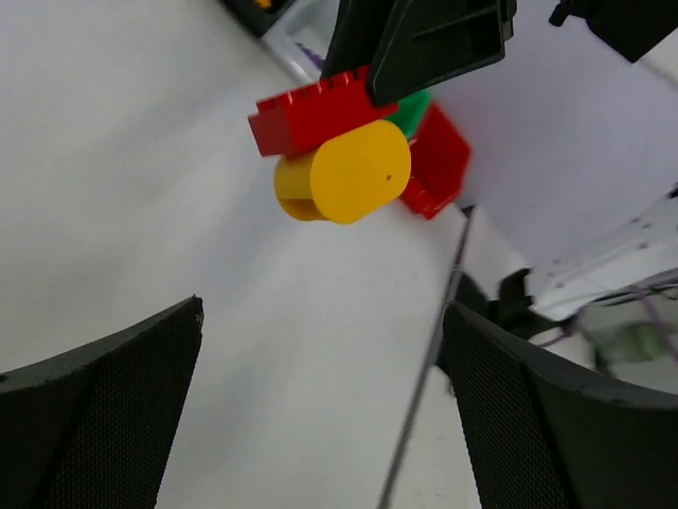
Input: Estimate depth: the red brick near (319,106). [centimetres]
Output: 17.1 centimetres.
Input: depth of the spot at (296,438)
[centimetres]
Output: 41.4 centimetres.
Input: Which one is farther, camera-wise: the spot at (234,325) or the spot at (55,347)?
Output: The spot at (234,325).
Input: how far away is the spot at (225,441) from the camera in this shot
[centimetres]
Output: 36.8 centimetres.
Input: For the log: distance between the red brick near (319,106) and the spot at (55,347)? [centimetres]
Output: 28.1 centimetres.
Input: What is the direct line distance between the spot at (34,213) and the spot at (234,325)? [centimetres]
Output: 19.4 centimetres.
